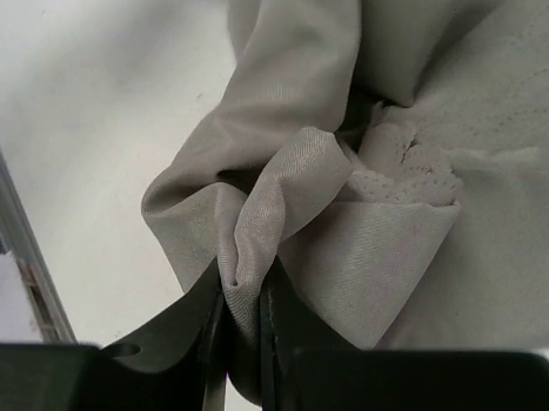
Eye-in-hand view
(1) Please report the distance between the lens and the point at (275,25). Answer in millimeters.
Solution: 177
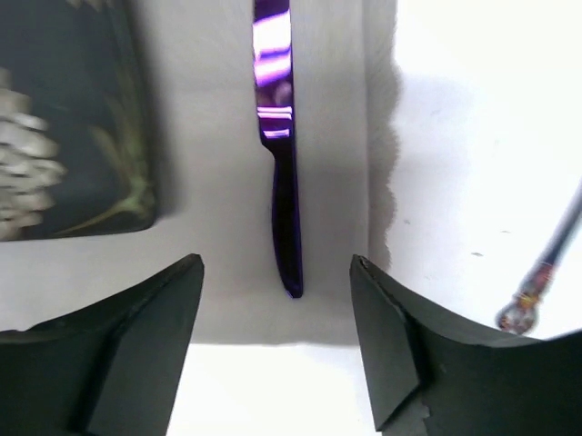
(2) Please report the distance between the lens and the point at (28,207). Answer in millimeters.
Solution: 213
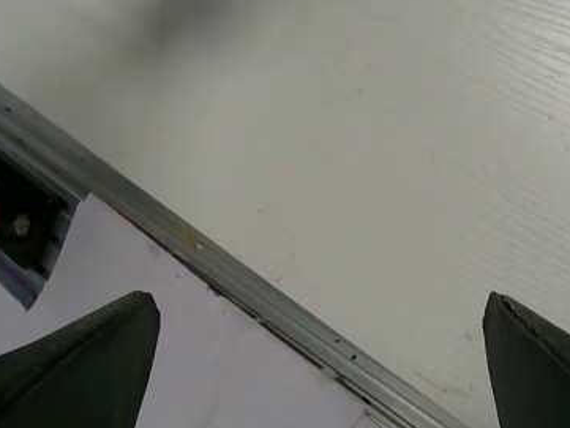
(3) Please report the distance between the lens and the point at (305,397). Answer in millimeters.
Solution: 377
